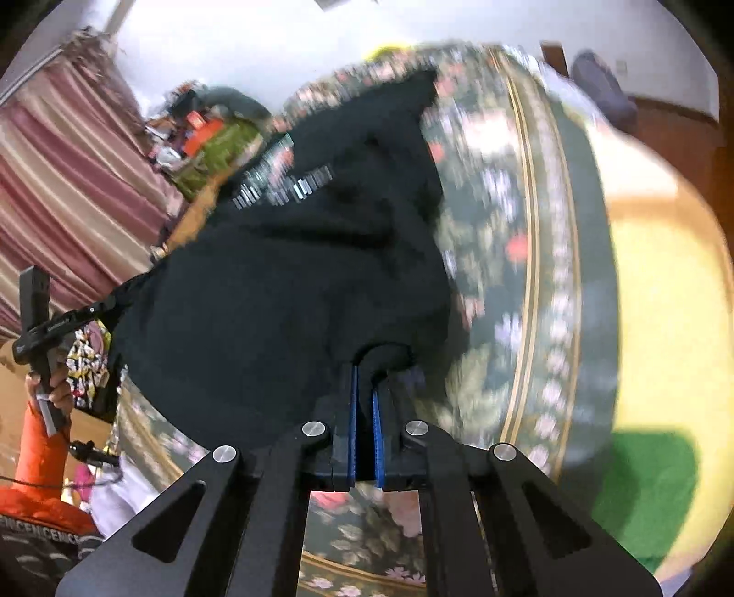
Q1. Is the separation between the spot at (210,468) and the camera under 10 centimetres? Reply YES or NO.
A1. YES.

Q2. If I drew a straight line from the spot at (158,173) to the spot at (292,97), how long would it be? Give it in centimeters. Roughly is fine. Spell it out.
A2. One hundred forty-nine centimetres.

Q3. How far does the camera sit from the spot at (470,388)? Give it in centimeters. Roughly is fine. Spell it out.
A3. Fourteen centimetres.

